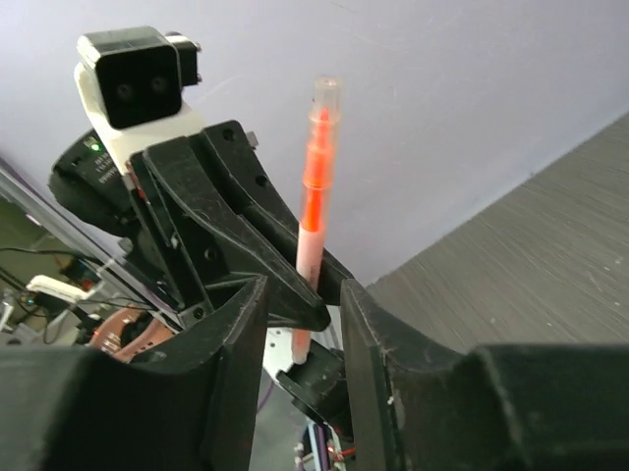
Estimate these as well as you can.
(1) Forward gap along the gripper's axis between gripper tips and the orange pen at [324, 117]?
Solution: 1.9 cm
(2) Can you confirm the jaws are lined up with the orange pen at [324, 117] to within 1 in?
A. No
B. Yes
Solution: A. No
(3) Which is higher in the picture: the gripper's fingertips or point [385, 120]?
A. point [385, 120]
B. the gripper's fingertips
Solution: A. point [385, 120]
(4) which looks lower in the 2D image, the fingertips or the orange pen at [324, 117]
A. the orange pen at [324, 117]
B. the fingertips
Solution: B. the fingertips
